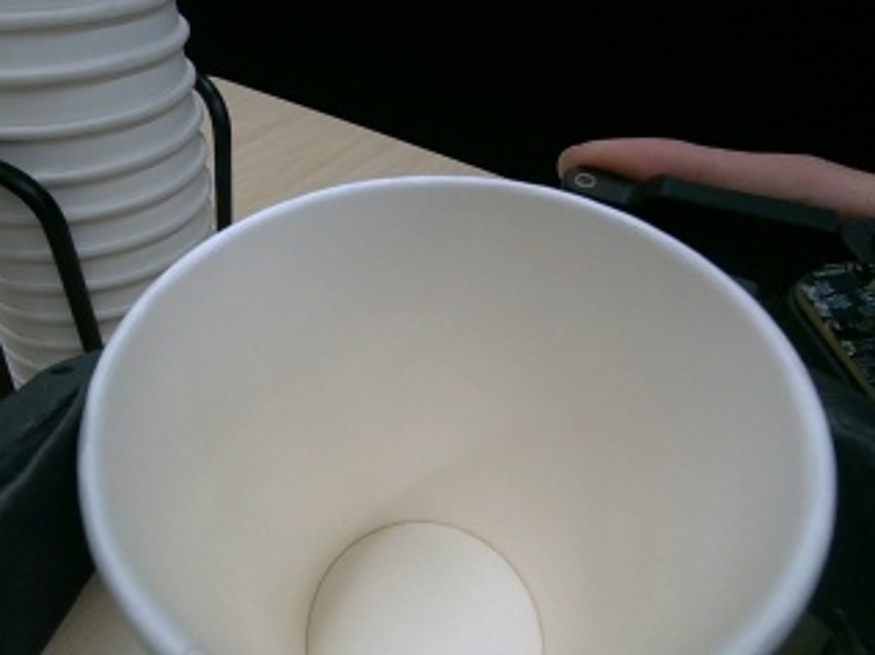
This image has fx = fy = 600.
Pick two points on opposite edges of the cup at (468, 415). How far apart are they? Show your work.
True span: about 8.3 cm
Edge pixels: (86, 415), (824, 415)
Apparent span = 824 - 86 = 738 px
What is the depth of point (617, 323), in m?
0.091
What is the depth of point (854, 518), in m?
0.066
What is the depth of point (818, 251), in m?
0.135
